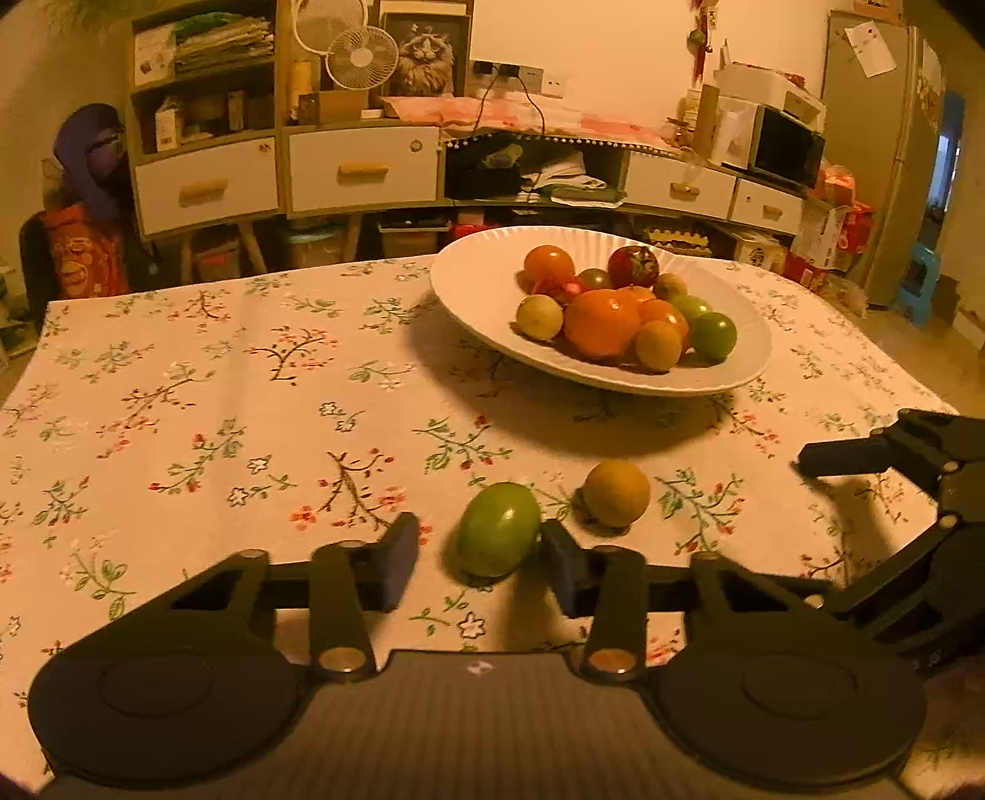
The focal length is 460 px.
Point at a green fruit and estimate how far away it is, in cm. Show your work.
Pixel: (500, 520)
Edge pixels: (481, 576), (515, 483)
Size in pixels = sqrt((515 - 481)**2 + (576 - 483)**2) = 99 px
Physical size ~ 3.4 cm
Distance = focal length * physical size / size in pixels = 460 * 3.4 / 99 = 15.8 cm
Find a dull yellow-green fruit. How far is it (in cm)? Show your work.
Pixel: (617, 490)
Edge pixels: (594, 467), (638, 519)
Size in pixels = sqrt((638 - 594)**2 + (519 - 467)**2) = 68 px
Physical size ~ 2.7 cm
Distance = focal length * physical size / size in pixels = 460 * 2.7 / 68 = 18.3 cm
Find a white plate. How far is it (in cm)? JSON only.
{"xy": [473, 276], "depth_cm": 27.9}
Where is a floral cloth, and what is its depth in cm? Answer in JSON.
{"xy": [179, 429], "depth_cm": 19.4}
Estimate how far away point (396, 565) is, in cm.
11.1
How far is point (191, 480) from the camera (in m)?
0.172
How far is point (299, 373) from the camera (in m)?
0.237
